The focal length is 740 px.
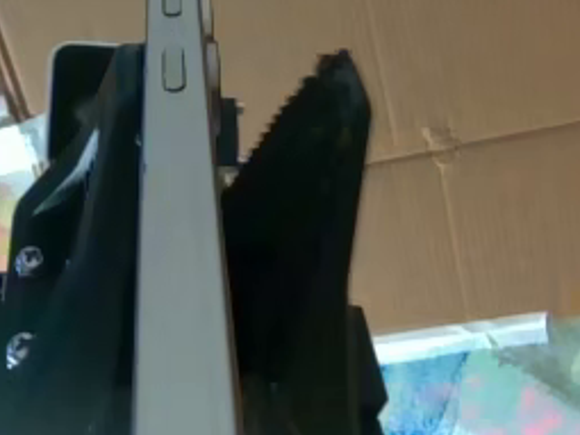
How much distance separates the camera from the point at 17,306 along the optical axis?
0.161 metres

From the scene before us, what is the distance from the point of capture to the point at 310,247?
11.8 centimetres

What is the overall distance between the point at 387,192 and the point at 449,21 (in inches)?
7.17

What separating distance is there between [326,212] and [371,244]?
711 millimetres

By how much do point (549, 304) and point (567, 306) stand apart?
1.8 centimetres

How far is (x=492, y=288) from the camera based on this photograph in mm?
837

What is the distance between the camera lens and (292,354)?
0.402ft

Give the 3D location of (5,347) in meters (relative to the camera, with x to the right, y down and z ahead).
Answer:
(-0.063, 0.029, 0.157)

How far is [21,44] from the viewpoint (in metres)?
0.735

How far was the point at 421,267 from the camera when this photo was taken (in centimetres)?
83.0

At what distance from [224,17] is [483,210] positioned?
33.0 cm

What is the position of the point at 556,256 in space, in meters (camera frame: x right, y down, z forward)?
(0.267, 0.038, 0.817)

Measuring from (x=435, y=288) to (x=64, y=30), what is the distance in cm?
48.0

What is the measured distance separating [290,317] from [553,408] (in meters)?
0.852

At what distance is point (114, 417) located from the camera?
0.083m

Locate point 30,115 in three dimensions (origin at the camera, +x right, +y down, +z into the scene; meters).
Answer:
(-0.282, -0.111, 0.767)

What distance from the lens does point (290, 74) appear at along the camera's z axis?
742 millimetres

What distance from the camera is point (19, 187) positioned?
0.800 metres
